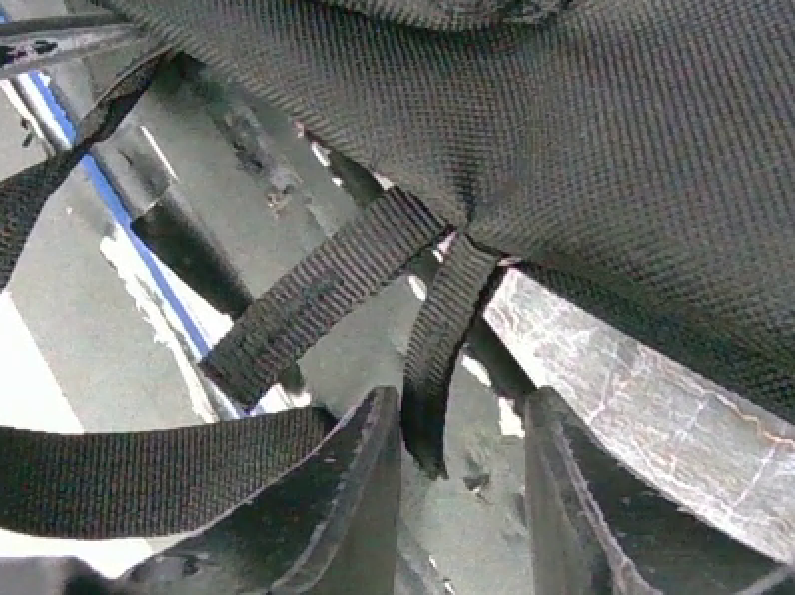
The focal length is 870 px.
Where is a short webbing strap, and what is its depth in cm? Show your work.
Location: (318, 294)
Edges: (215, 385), (422, 205)
Size in pixels = sqrt((422 - 215)**2 + (385 - 205)**2) = 274 px
Real size ~ 5.1 cm
Depth = focal length * real size / size in pixels = 870 * 5.1 / 274 = 16.2 cm
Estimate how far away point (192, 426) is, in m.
0.205
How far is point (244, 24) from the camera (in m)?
0.167
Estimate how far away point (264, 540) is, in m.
0.082
